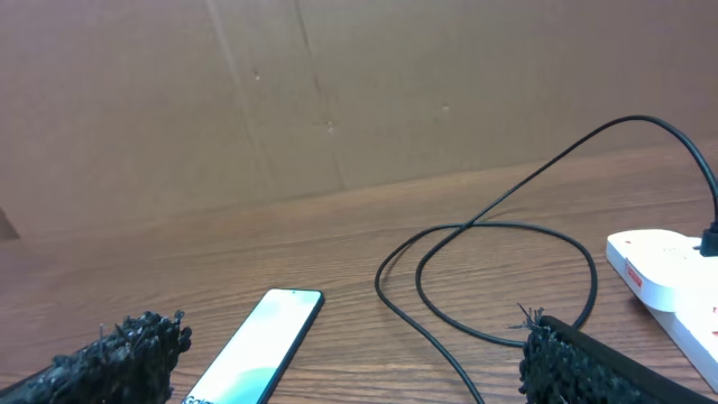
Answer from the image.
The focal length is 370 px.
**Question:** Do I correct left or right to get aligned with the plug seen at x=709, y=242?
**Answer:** Confirmed: right.

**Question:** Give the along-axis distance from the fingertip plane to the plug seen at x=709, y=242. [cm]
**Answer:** Around 14.6 cm to go.

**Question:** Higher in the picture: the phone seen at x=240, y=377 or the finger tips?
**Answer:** In the picture, the finger tips appear higher than the phone seen at x=240, y=377.

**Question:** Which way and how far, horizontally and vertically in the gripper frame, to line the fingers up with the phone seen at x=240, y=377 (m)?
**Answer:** Go 0.103 m left and 0.205 m down.

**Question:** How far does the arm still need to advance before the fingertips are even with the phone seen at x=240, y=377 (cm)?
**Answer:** The phone seen at x=240, y=377 is 15.5 cm ahead.

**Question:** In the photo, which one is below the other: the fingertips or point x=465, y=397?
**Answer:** Point x=465, y=397 appears below the fingertips in the photo.

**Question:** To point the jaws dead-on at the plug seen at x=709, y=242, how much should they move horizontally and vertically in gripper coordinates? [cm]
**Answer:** Move the gripper 24.4 cm right and 6.0 cm down.

